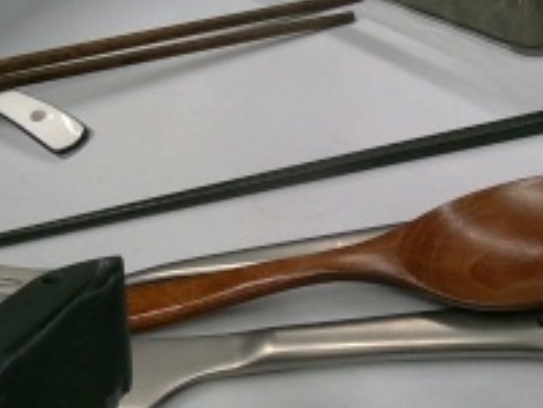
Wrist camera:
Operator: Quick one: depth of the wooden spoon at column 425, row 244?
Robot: 0.14 m.
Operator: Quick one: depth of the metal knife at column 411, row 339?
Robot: 0.14 m.
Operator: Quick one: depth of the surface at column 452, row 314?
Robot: 0.14 m.
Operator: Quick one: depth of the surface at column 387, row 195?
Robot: 0.18 m.
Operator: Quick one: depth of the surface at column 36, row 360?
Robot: 0.07 m.
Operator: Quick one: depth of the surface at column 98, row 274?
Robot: 0.08 m.
